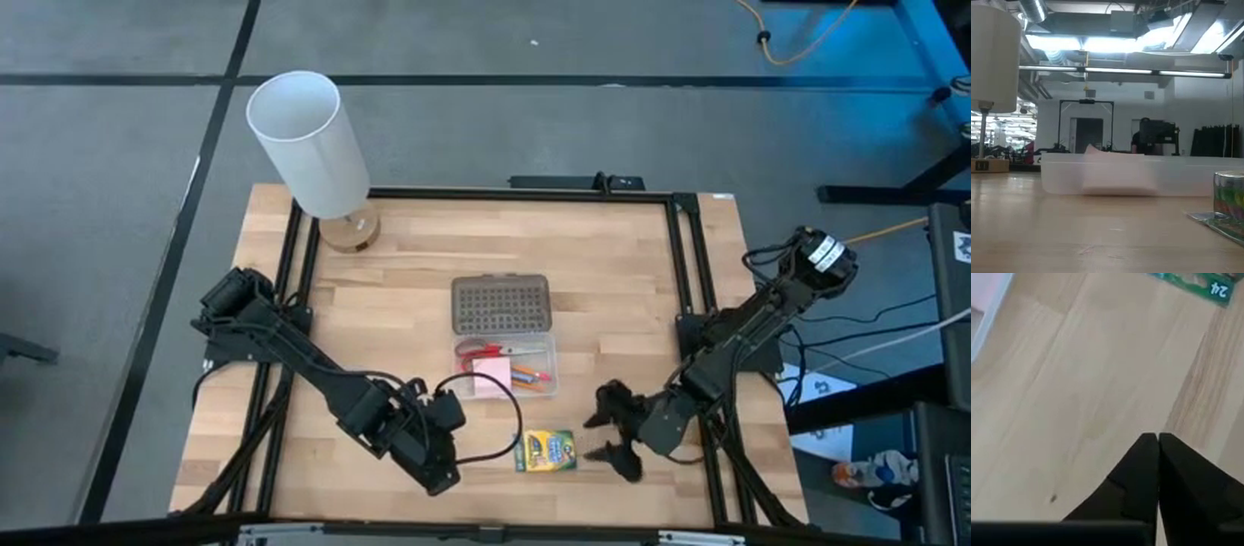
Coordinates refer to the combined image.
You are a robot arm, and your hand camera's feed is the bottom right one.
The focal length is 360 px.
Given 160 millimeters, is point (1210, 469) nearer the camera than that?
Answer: yes
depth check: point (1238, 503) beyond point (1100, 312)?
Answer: no
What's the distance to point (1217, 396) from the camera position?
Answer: 267 millimeters
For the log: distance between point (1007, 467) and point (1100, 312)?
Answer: 124 millimeters
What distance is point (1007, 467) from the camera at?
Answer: 241 millimeters
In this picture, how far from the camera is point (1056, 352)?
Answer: 249 millimeters
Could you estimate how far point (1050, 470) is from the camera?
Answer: 246 millimeters
